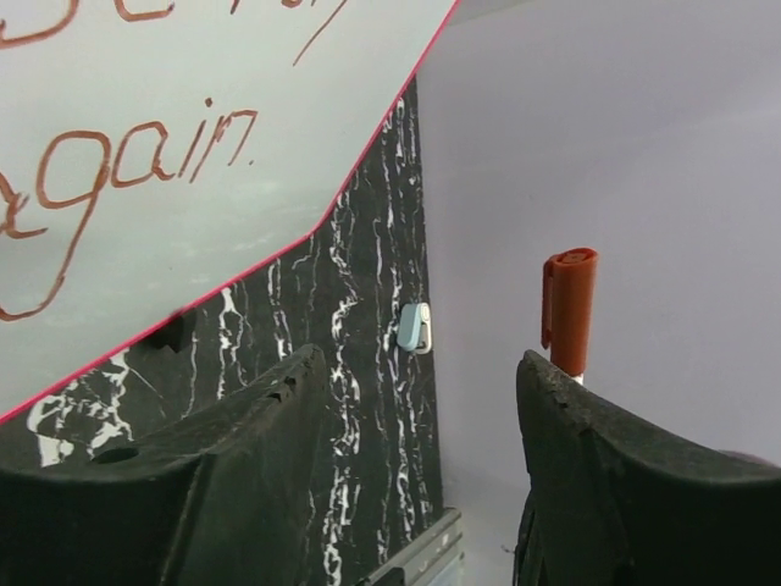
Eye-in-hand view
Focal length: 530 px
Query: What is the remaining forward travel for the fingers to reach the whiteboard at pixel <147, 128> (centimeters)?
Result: around 8.2 centimeters
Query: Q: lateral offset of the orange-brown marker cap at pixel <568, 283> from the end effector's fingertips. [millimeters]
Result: 42 millimeters to the right
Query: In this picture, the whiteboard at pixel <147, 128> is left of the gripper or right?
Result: left
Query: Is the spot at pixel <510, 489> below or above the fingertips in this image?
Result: below
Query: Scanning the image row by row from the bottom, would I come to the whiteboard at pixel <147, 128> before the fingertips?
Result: no
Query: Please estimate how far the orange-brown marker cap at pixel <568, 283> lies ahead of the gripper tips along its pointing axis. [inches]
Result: around 0.6 inches
